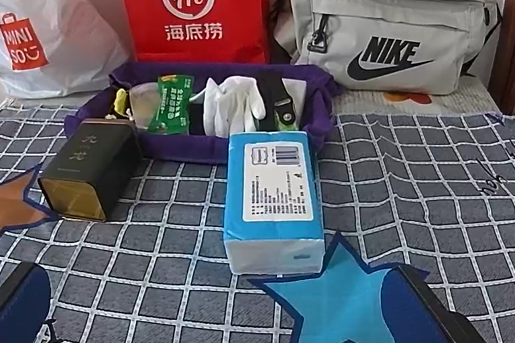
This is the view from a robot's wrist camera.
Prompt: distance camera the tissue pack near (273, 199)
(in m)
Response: That's 0.38 m.

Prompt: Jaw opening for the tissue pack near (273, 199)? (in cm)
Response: Around 9 cm, I'd say.

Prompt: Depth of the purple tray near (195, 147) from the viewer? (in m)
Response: 0.50 m or so.

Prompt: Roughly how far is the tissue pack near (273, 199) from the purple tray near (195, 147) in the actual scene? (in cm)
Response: That's roughly 16 cm.

